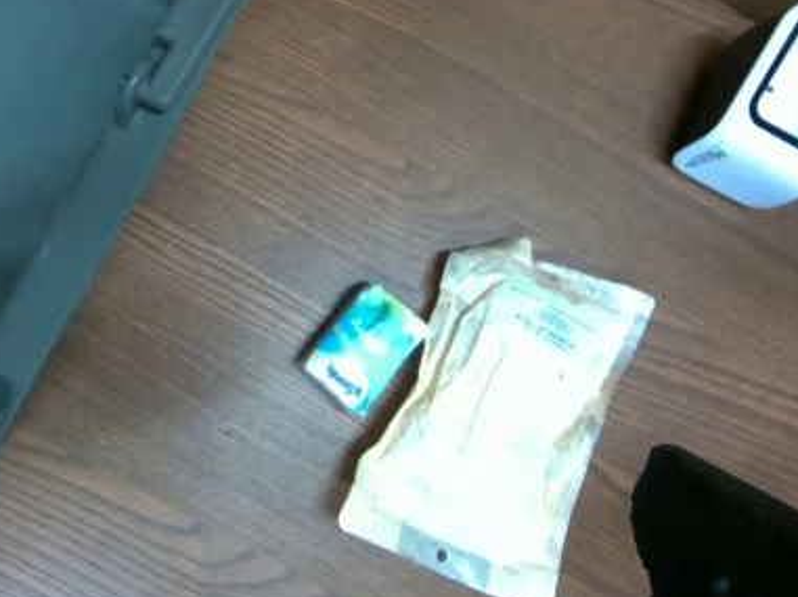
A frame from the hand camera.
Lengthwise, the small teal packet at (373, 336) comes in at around 0.073 m.
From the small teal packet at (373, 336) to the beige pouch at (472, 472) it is 0.108 m.
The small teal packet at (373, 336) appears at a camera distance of 0.440 m.
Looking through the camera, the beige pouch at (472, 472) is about 0.436 m away.
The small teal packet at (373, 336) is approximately 0.050 m in width.
